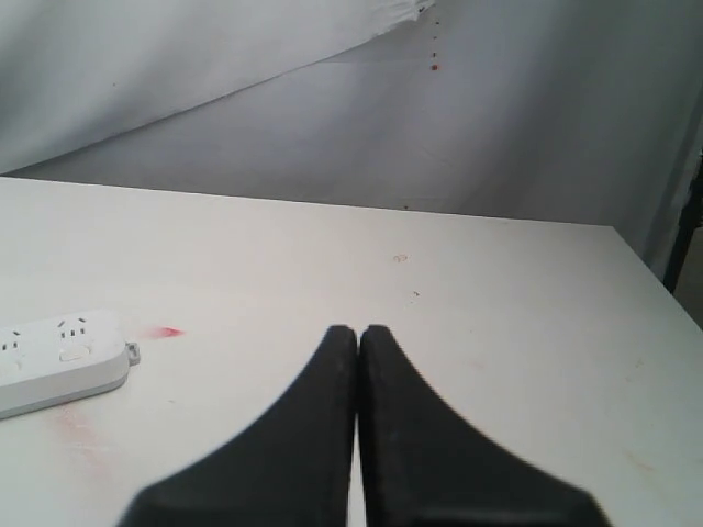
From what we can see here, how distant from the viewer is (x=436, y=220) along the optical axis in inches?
26.79

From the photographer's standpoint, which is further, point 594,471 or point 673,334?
point 673,334

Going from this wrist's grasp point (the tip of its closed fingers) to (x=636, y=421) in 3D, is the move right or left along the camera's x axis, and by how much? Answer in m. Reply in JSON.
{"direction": "right", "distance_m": 0.201}

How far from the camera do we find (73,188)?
68.7cm

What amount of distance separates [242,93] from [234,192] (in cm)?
17.9

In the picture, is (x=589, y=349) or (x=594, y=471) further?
(x=589, y=349)

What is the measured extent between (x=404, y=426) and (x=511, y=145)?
0.898 metres

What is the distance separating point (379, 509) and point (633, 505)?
33.2cm

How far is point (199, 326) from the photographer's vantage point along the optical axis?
1.484 feet

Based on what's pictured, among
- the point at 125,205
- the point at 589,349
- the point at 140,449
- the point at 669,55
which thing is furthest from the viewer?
the point at 669,55

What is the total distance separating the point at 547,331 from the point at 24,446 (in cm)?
40.2

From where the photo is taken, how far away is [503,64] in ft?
2.804

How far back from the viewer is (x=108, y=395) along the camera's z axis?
0.375m

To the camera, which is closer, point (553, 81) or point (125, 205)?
point (125, 205)

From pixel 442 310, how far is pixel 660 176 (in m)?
0.632

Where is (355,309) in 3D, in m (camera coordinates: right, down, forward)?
(0.004, 0.062, 0.491)

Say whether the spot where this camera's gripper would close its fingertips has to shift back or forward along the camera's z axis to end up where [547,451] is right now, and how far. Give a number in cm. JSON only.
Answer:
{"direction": "forward", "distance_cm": 23.8}

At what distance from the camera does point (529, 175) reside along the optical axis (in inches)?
36.84

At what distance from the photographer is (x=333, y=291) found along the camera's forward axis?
51.5 centimetres

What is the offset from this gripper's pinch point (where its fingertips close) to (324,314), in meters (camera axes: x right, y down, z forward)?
(-0.025, 0.032, 0.359)

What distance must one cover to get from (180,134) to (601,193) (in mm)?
728

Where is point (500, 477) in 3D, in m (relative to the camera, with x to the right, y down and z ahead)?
(0.017, 0.026, 0.061)

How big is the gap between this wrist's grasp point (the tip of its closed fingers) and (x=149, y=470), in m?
0.257

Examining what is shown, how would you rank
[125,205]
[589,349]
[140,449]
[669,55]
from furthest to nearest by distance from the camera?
[669,55] > [125,205] > [589,349] > [140,449]

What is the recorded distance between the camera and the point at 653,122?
0.881 metres

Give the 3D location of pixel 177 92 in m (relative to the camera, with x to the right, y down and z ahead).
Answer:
(-0.283, -0.241, 0.887)

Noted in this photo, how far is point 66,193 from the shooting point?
67.2 centimetres
